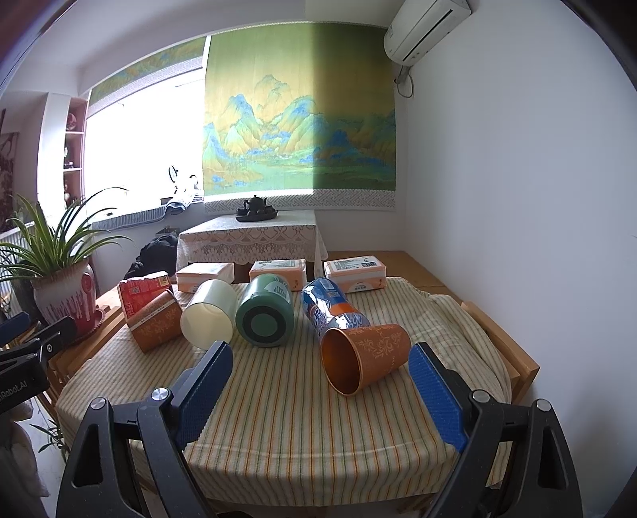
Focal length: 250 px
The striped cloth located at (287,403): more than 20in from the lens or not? nope
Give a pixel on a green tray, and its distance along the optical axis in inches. I don't see the green tray anywhere in the frame.
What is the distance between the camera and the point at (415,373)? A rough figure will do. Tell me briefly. The point at (415,373) sits about 4in away.
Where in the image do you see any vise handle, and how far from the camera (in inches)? I don't see the vise handle anywhere in the frame.
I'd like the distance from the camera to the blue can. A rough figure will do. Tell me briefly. Somewhere near 13in.
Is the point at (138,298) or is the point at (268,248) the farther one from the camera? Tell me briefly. Probably the point at (268,248).
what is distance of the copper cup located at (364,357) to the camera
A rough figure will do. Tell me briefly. About 9in from the camera.
